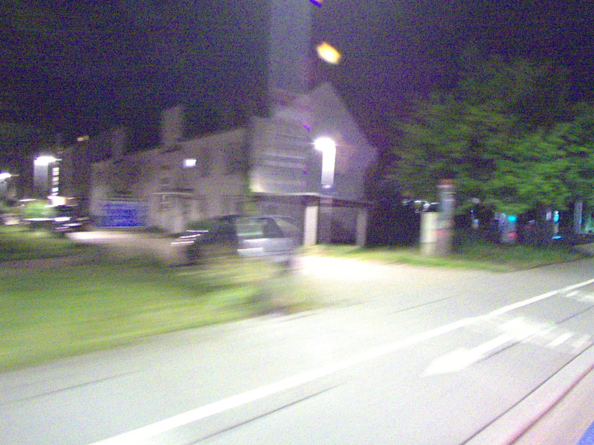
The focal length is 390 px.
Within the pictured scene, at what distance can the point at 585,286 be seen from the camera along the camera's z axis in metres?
8.43

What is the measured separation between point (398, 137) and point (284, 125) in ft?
37.7

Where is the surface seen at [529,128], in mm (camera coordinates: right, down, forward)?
(8195, -3173, 13692)

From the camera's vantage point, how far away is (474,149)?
15100mm

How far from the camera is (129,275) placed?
790cm

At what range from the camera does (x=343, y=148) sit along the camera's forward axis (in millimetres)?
24011

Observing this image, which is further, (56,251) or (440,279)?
(56,251)

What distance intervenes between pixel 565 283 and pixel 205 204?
1905 cm

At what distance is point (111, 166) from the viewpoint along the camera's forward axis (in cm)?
3553

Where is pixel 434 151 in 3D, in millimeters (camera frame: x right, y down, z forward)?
(4914, -2465, 13942)

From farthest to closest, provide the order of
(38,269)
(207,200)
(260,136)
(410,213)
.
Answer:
(410,213) → (207,200) → (260,136) → (38,269)

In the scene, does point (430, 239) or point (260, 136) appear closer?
point (430, 239)

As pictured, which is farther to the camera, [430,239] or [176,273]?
[430,239]

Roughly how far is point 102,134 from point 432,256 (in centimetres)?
4732

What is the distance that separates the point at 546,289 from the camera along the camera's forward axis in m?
7.65

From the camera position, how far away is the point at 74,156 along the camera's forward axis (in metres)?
46.3

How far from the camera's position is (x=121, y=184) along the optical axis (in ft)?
110

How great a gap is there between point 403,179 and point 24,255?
13.3 metres

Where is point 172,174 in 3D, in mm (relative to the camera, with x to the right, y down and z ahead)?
(-8254, -3075, 26024)

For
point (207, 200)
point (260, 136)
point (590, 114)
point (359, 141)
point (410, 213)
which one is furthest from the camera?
point (410, 213)

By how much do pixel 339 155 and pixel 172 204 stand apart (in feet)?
36.7

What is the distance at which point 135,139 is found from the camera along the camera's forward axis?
112 feet

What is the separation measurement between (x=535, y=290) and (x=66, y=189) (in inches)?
2149
